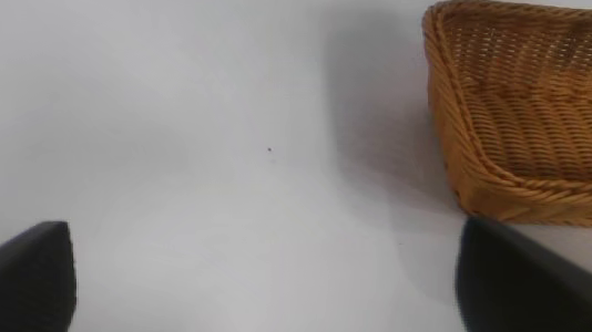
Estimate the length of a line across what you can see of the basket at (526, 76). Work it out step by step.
Real size ~ 17.8 cm
Opposite edges: (522, 4), (522, 221)
Size in the image = 221 - 4 = 217 px
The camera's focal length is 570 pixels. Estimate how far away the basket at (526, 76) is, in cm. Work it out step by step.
Distance from the camera = focal length * real size / size in the image = 570 * 17.8 / 217 = 46.8 cm
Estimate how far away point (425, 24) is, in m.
0.457
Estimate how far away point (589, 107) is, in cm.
51.5
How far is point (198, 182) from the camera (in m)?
0.437
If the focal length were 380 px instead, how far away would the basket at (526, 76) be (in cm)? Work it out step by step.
Distance from the camera = focal length * real size / size in the image = 380 * 17.8 / 217 = 31.2 cm
